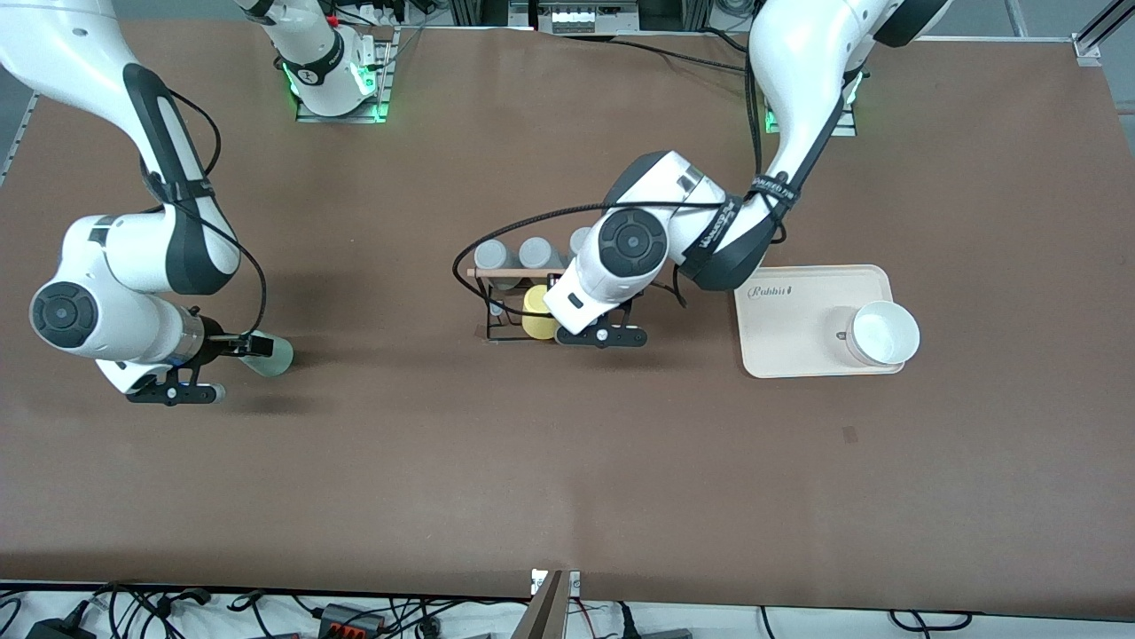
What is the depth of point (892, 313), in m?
1.081
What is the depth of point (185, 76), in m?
1.303
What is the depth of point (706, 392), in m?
1.072
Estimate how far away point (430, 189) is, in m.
1.214
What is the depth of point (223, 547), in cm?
98.6
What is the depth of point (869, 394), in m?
1.071
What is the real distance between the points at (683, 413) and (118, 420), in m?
1.032
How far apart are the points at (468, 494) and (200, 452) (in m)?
0.491
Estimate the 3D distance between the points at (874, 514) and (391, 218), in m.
1.064
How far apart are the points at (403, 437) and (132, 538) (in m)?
0.479
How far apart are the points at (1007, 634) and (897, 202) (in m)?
0.799
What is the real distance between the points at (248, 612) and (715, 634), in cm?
76.7
